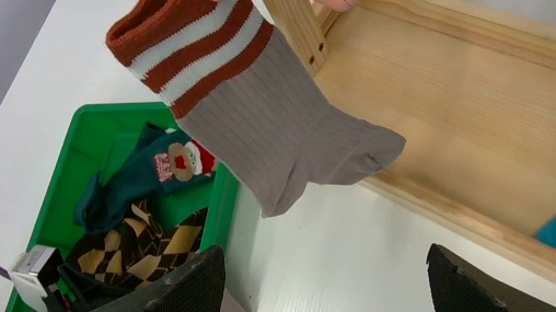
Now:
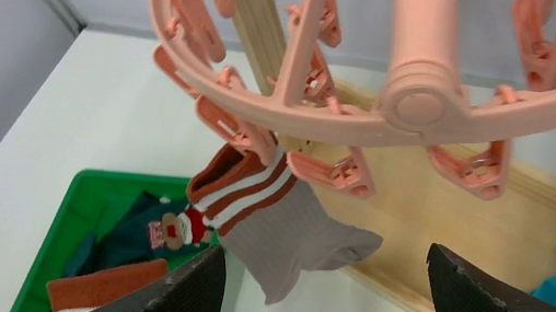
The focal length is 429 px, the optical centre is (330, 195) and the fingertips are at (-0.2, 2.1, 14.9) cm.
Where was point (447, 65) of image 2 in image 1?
out of view
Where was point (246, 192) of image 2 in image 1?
[200, 51]
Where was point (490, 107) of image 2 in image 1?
out of view
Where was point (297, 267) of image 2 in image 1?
[297, 173]
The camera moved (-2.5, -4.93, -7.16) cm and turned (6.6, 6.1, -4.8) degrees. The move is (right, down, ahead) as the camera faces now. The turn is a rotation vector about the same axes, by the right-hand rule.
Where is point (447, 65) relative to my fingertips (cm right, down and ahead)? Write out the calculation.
Match in image 1: out of view, so can't triangulate
Estimated depth ≈ 13.8 cm
Right of the camera = (x − centre x) × depth ÷ focal length = (447 − 330) × 13.8 ÷ 429 = 3.8 cm
Down from the camera = (y − centre y) × depth ÷ focal length = (65 − 195) × 13.8 ÷ 429 = -4.2 cm
Offset = (right, down, depth) − fingertips = (3.8, -4.2, 13.8) − (-0.2, 2.1, 14.9) = (4.0, -6.3, -1.1) cm
Would closing now pinch that exact spot? no
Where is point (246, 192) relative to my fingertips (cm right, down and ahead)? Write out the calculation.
Match in image 1: (200, 51)
Lens distortion: small
Without the rotation = (200, 51) rotated by (-6.6, -6.1, 4.8) degrees = (164, 88)
Parallax in y = 88 − 192 = -104 px
Pixels from centre = 88 − 195 = -107 px
Depth = (focal length × move down − pixels from centre × move ahead) ÷ parallax = (429 × (-4.93) − (-107) × (-7.16)) ÷ (-104) = (-2114.97 − 766.12) ÷ (-104) = -2881.09 ÷ (-104) = 27.7 cm
Right of the camera = (x − centre x) × depth ÷ focal length = (246 − 330) × 27.7 ÷ 429 = -5.4 cm
Down from the camera = (y − centre y) × depth ÷ focal length = (192 − 195) × 27.7 ÷ 429 = -0.2 cm
Offset = (right, down, depth) − fingertips = (-5.4, -0.2, 27.7) − (-0.2, 2.1, 14.9) = (-5.2, -2.3, 12.8) cm
Would closing now pinch that exact spot? no
